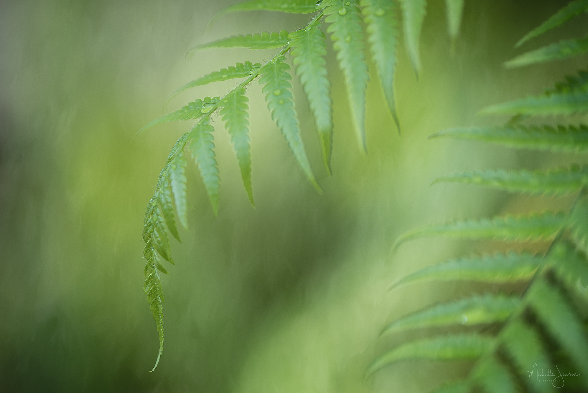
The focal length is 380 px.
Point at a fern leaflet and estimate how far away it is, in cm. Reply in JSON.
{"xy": [495, 228], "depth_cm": 12.3}
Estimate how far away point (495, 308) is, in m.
0.119
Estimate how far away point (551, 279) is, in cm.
11.9
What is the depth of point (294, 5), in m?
0.159
